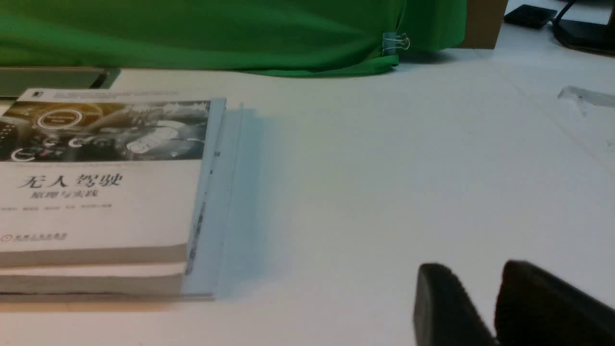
**Question:** how far behind the spot at 362,316, depth-wise, is the spot at 63,145, in meters?
**Answer:** 0.063 m

**Question:** Camera-to-spot at 92,126 range, in meters?
**Answer:** 0.322 m

**Question:** Estimate the extra distance from the camera to the spot at 178,72 compared with the spot at 99,210. Give it in meters.
**Answer:** 0.247 m

**Question:** What's the depth of the spot at 186,75 in this frame, in meters?
**Answer:** 0.490 m

**Question:** Along the viewing direction, how far away is the spot at 552,110, in meters?
**Answer:** 0.433 m

**Question:** how far the spot at 63,145 from the spot at 99,210
Give it in meters.
**Answer:** 0.084 m

